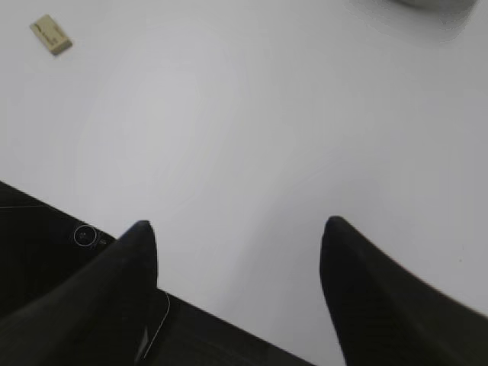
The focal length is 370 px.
TCP correction for the yellow eraser	Left 175 mm, up 46 mm
TCP to the yellow eraser along tool axis	276 mm
